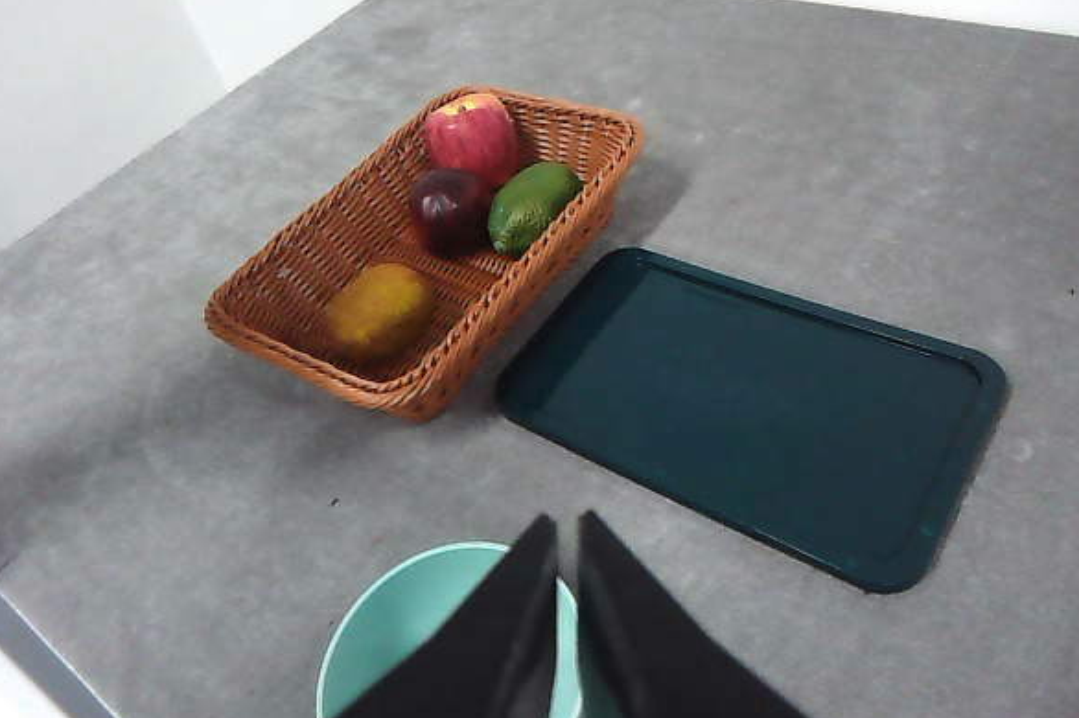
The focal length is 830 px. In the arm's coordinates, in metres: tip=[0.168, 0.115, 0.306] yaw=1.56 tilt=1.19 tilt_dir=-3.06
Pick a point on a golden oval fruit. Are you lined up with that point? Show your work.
Golden oval fruit: at (378, 310)
Going straight down, the gripper lands: below the image
Error right in the image ≈ -0.169 m
Error up in the image ≈ 0.324 m
Image right, in the arm's axes = (cos(yaw), sin(yaw)) = (cos(1.56), sin(1.56)) = (0.011, 1.000)
Image up, in the arm's axes = (-sin(yaw), cos(yaw)) = (-1.000, 0.011)
Move = error right × image right + error up × image up = -0.169 × (0.011, 1.000) + 0.324 × (-1.000, 0.011) = (-0.326, -0.165) m
Goal = tip + move = (0.168, 0.115) + (-0.326, -0.165) = (-0.158, -0.050) m
Length of the move = √((-0.326)² + (-0.165)²) = 0.365 m
Lined up (within 0.02 m)? 0.365 ≥ 0.02, so no
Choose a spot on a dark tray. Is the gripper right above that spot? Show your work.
Dark tray: at (754, 409)
Going straight down, the gripper lands: below the image
Error right in the image ≈ 0.051 m
Error up in the image ≈ 0.251 m
Image right, in the arm's axes = (cos(yaw), sin(yaw)) = (cos(1.56), sin(1.56)) = (0.011, 1.000)
Image up, in the arm's axes = (-sin(yaw), cos(yaw)) = (-1.000, 0.011)
Move = error right × image right + error up × image up = 0.051 × (0.011, 1.000) + 0.251 × (-1.000, 0.011) = (-0.250, 0.054) m
Goal = tip + move = (0.168, 0.115) + (-0.250, 0.054) = (-0.082, 0.169) m
Length of the move = √((-0.250)² + 0.054²) = 0.256 m
Lined up (within 0.02 m)? 0.256 ≥ 0.02, so no
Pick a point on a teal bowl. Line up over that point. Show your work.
Teal bowl: at (402, 630)
Going straight down, the gripper lands: below the image
Error right in the image ≈ -0.135 m
Error up in the image ≈ 0.123 m
Image right, in the arm's axes = (cos(yaw), sin(yaw)) = (cos(1.56), sin(1.56)) = (0.011, 1.000)
Image up, in the arm's axes = (-sin(yaw), cos(yaw)) = (-1.000, 0.011)
Move = error right × image right + error up × image up = -0.135 × (0.011, 1.000) + 0.123 × (-1.000, 0.011) = (-0.124, -0.134) m
Goal = tip + move = (0.168, 0.115) + (-0.124, -0.134) = (0.044, -0.019) m
Length of the move = √((-0.124)² + (-0.134)²) = 0.183 m
Lined up to begin with (within 0.02 m)? 0.183 ≥ 0.02, so no
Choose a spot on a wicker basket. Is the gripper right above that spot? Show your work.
Wicker basket: at (568, 232)
Going straight down, the gripper lands: below the image
Error right in the image ≈ -0.044 m
Error up in the image ≈ 0.364 m
Image right, in the arm's axes = (cos(yaw), sin(yaw)) = (cos(1.56), sin(1.56)) = (0.011, 1.000)
Image up, in the arm's axes = (-sin(yaw), cos(yaw)) = (-1.000, 0.011)
Move = error right × image right + error up × image up = -0.044 × (0.011, 1.000) + 0.364 × (-1.000, 0.011) = (-0.364, -0.040) m
Goal = tip + move = (0.168, 0.115) + (-0.364, -0.040) = (-0.196, 0.075) m
Length of the move = √((-0.364)² + (-0.040)²) = 0.366 m
Lined up (within 0.02 m)? 0.366 ≥ 0.02, so no
